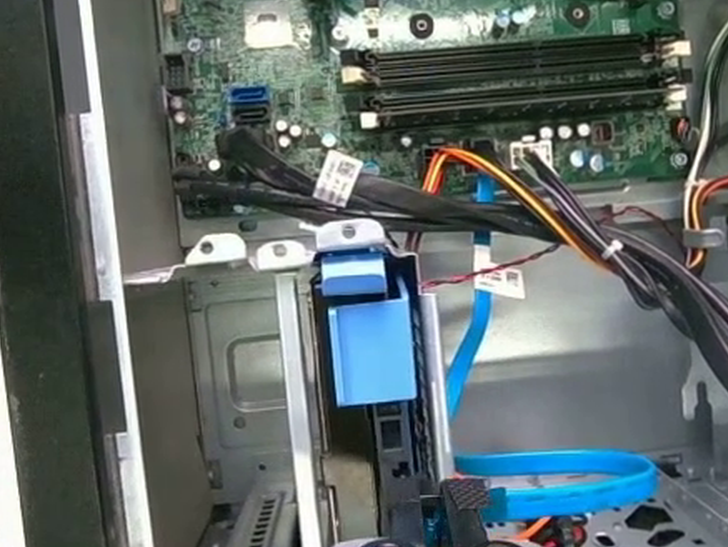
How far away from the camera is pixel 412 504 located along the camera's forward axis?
155 mm

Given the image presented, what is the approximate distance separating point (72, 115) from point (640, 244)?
0.209 m

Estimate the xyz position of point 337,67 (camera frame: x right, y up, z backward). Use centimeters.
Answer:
(-1.2, 9.5, -30.4)

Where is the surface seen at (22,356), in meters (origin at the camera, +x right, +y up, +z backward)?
(-0.077, -0.019, -0.153)

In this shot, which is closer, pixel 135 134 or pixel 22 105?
pixel 22 105

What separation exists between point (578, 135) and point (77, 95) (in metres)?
0.228

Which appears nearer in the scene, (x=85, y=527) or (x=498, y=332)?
(x=85, y=527)

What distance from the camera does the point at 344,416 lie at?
17.7cm

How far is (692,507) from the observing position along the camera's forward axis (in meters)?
0.281

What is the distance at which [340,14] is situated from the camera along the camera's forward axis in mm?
303

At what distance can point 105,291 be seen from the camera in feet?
0.521

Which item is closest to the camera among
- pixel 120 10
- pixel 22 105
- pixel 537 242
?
pixel 22 105

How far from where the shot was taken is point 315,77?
30.4 centimetres

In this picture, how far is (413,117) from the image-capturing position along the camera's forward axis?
0.285 m

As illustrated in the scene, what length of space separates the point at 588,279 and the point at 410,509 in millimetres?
212

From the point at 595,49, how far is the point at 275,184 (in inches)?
6.48

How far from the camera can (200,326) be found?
324 millimetres

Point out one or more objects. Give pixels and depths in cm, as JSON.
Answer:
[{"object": "disk", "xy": [364, 351], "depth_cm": 17.1}]
